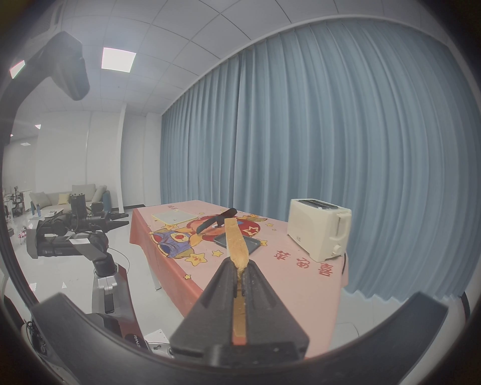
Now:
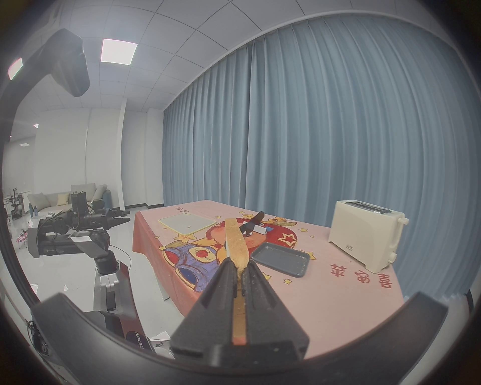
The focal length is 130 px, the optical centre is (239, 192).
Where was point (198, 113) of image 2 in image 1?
[193, 118]
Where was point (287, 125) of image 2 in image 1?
[270, 131]
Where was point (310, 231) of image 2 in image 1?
[274, 226]
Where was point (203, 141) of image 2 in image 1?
[197, 145]
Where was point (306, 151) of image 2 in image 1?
[286, 155]
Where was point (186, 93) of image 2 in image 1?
[183, 98]
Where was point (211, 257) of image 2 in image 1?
[185, 239]
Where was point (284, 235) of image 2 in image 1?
[249, 228]
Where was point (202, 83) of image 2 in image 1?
[197, 90]
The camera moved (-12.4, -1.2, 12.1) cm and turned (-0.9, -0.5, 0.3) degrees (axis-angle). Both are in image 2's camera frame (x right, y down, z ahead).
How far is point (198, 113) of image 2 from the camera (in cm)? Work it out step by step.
Match in image 1: (193, 118)
Lens distortion: too large to triangulate
Depth by eye: about 199.0 cm
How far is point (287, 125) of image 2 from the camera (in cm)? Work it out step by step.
Match in image 1: (270, 131)
Lens distortion: too large to triangulate
Depth by eye: about 107.3 cm
